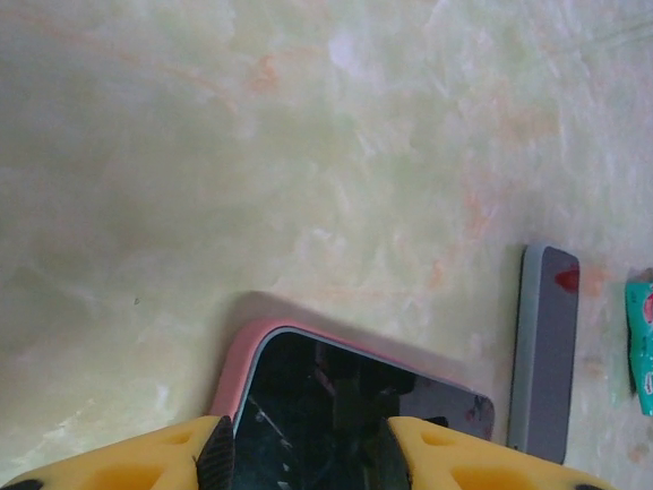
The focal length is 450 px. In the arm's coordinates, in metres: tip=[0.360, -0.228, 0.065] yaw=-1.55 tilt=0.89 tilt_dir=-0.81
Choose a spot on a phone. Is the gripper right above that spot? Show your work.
Phone: at (551, 271)
Going straight down, the gripper lands at: (194, 375)
Error right in the picture ≈ 0.241 m
Error up in the picture ≈ 0.039 m
Picture right, in the arm's axes = (cos(yaw), sin(yaw)) = (cos(-1.55), sin(-1.55)) = (0.021, -1.000)
Picture up, in the arm's axes = (-sin(yaw), cos(yaw)) = (1.000, 0.021)
Move = error right * picture right + error up * picture up = 0.241 * (0.021, -1.000) + 0.039 * (1.000, 0.021) = (0.044, -0.240) m
Target = tip + move = (0.360, -0.228) + (0.044, -0.240) = (0.404, -0.468) m
Distance to move = sqrt(0.044^2 + (-0.240)^2) = 0.244 m
Lined up (within 0.02 m)? 0.244 >= 0.02, so no
